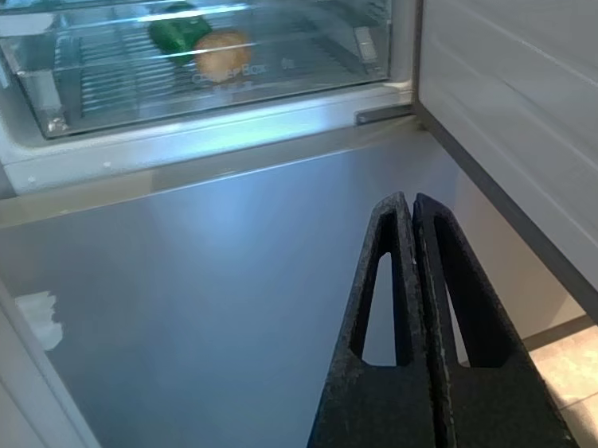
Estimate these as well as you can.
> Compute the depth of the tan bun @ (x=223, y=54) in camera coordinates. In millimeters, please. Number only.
658
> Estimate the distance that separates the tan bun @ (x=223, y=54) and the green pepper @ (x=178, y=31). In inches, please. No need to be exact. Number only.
2
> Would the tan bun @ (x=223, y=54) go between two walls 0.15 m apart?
yep
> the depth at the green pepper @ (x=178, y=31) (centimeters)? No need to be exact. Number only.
62
